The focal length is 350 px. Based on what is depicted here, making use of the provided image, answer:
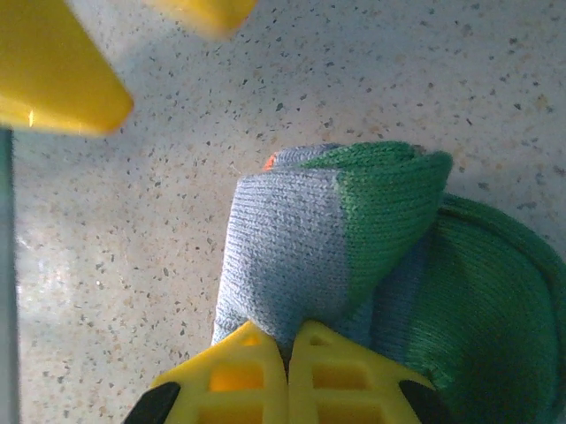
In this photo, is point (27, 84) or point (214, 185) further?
point (214, 185)

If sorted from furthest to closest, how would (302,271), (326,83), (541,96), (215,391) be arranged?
(326,83) → (541,96) → (302,271) → (215,391)

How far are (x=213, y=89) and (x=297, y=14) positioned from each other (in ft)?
0.183

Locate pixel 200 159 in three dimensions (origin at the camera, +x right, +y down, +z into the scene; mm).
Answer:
(-41, -28, 171)

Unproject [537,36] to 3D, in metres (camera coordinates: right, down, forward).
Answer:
(0.087, -0.062, 0.118)

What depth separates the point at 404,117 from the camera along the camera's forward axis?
13.1cm

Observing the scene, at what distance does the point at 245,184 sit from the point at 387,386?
0.061m

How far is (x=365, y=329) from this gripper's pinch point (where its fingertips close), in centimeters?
2.4

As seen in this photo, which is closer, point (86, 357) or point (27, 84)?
point (27, 84)

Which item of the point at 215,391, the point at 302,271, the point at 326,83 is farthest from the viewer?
the point at 326,83

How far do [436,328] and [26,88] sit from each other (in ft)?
0.434

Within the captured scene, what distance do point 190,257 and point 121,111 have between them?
71mm

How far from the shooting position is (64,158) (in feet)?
0.733

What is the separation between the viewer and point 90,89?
0.342ft

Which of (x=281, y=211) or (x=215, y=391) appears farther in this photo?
(x=281, y=211)

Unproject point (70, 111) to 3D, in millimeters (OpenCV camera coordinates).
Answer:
(-63, -31, 101)

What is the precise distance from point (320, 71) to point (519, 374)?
5.18 inches

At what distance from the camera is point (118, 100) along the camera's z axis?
10.9 centimetres

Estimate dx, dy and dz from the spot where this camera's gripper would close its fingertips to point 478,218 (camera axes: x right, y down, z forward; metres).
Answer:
(0.052, -0.034, 0.002)

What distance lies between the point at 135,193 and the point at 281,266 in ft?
0.429

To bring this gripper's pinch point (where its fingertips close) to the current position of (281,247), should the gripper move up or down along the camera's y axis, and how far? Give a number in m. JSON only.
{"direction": "up", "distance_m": 0.027}

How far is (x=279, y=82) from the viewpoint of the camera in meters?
0.163

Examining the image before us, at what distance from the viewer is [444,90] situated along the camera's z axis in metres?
0.128

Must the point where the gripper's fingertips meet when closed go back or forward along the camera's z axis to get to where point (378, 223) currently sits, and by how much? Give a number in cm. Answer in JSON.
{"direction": "back", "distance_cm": 1.8}

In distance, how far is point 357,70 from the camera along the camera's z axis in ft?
0.479

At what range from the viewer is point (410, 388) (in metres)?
0.060

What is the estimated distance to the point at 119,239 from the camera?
0.593 feet
